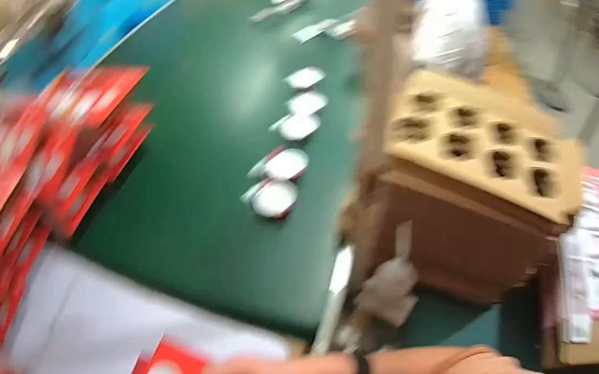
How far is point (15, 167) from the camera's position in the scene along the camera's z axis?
21.44 inches

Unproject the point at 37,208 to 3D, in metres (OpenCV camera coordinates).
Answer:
(-0.601, 0.049, 0.595)

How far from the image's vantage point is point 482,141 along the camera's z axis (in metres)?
0.493

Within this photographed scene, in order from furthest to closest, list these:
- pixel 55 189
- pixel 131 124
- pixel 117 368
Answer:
1. pixel 131 124
2. pixel 55 189
3. pixel 117 368

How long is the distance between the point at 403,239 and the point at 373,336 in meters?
0.207

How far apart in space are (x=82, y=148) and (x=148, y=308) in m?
0.423

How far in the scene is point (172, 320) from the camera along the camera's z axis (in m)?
0.567

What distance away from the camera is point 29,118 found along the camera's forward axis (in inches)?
22.77

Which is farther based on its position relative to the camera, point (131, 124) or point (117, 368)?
point (131, 124)

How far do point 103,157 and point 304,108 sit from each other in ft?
1.782

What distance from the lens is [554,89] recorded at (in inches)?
73.57

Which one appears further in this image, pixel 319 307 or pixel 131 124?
pixel 131 124

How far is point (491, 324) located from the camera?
1.751 feet

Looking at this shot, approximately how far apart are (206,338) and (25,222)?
50.5 centimetres

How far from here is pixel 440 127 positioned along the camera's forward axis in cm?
51.6

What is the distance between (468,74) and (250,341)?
0.901 m

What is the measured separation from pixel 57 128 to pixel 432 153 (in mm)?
797

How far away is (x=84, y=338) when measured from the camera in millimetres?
537

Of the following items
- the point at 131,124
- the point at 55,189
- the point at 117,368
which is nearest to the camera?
the point at 117,368

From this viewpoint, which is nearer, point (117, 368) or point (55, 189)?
point (117, 368)

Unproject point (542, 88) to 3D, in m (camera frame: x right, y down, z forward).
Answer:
(1.832, -0.732, 1.937)

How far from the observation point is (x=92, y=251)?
692mm

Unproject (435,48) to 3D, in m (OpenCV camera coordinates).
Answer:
(0.402, -0.402, 0.862)
